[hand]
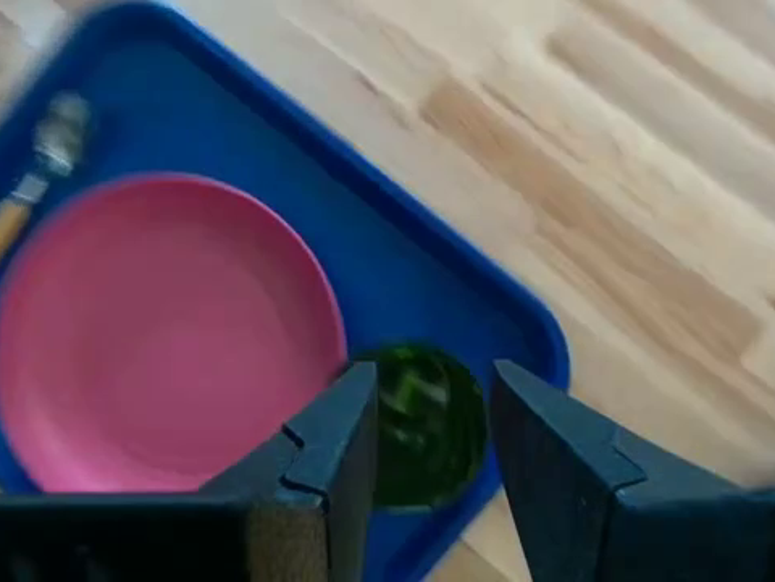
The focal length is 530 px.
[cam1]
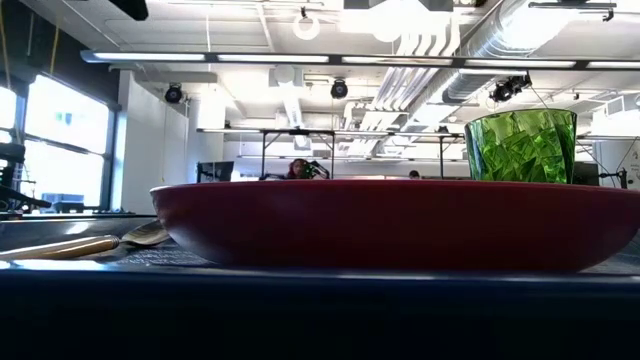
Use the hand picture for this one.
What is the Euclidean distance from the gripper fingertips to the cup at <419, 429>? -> Around 236 mm
